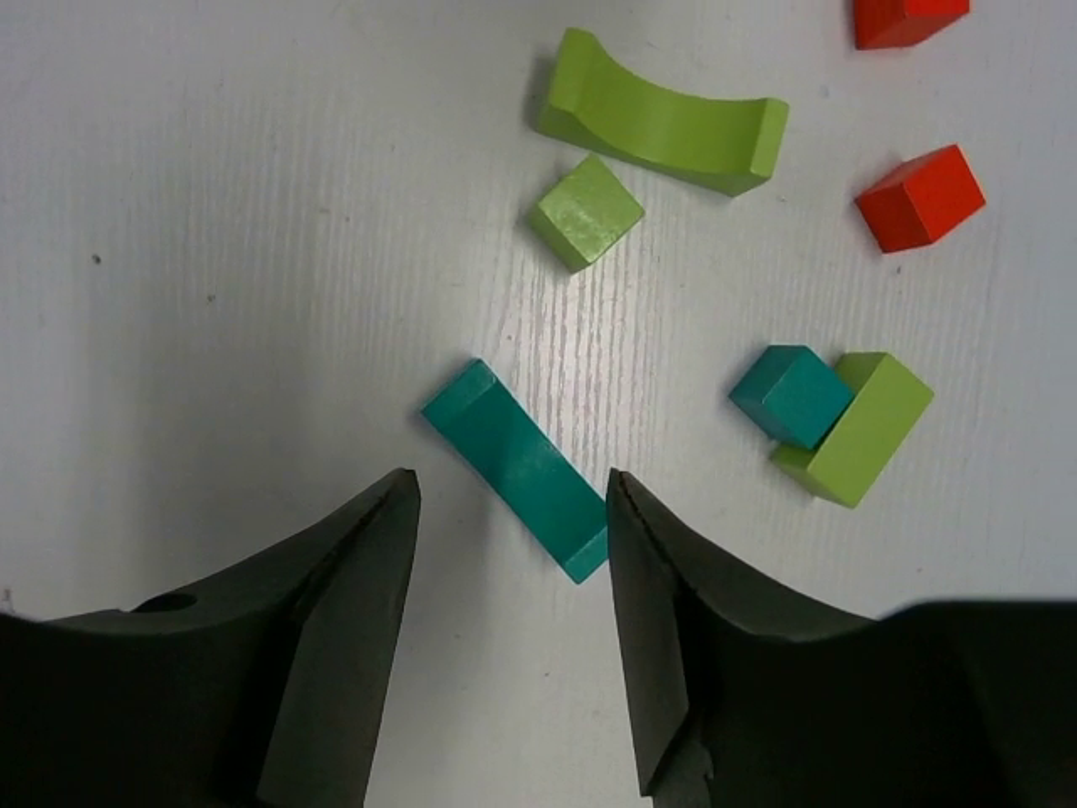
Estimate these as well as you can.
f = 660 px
open gripper how much for the teal cube @ (791,394)?
Answer: I'd put it at 3.4 centimetres.
How far back from the lens is the teal arch @ (514,468)?
Answer: Maybe 21.7 centimetres.
Measure the lime bar @ (859,428) to the teal arch @ (514,468), straight line.
Answer: I'd say 11.7 centimetres.
